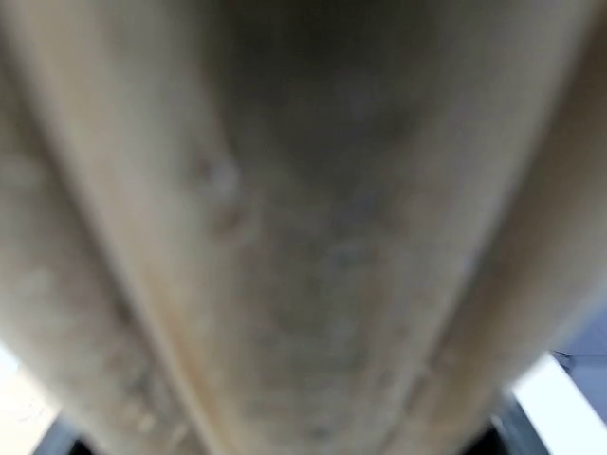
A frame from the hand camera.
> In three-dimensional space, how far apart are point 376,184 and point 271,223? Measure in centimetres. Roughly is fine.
5
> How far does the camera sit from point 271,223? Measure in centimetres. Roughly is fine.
12
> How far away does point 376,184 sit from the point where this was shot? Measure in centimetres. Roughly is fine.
12
